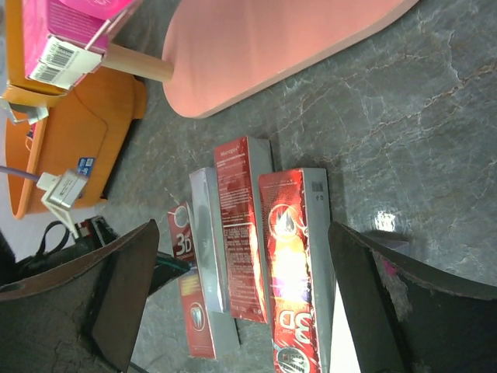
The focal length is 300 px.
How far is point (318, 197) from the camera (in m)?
0.278
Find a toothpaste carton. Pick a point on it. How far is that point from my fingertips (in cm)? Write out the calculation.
Where the fingertips would meet: pixel (243, 229), depth ≈ 14.9 cm
Toothpaste carton: pixel (244, 158), depth ≈ 32.3 cm
Forward = object depth - fingertip depth = 32.3 - 14.9 = 17.4 cm
Right of the fingertips ≈ -0.1 cm
Down from the fingertips ≈ -5.1 cm
Straight-line distance = sqrt(forward^2 + right^2 + down^2) = sqrt(17.4^2 + (-0.1)^2 + (-5.1)^2) = 18.1 cm
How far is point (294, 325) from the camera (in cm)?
27.6
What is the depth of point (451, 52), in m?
0.224
